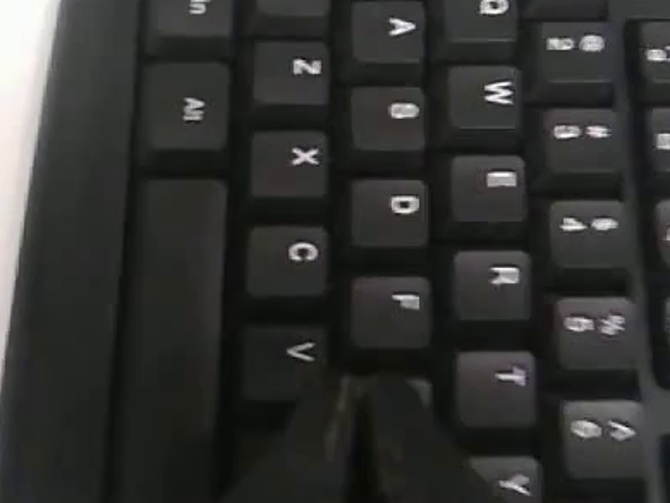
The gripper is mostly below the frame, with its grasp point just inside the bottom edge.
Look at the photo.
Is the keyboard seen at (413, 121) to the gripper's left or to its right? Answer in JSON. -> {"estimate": "right"}
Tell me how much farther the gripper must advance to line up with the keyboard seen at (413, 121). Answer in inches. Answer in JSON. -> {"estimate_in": 2.4}
